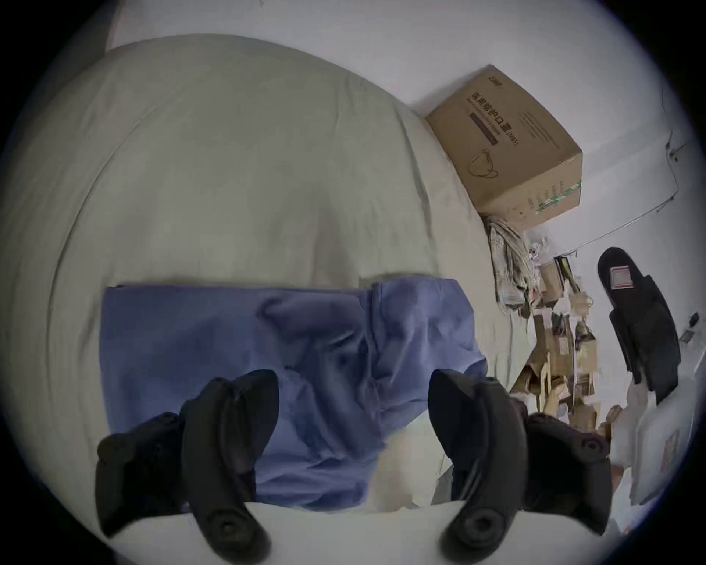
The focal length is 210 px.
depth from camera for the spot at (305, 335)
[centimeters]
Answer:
16.3 cm
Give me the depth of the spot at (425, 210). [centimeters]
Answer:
37.9 cm
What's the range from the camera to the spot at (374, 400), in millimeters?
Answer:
164 mm
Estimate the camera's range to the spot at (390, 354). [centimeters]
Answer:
18.1 cm
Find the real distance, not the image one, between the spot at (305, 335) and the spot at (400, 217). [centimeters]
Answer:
24.1 cm
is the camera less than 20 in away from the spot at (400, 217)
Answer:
Yes
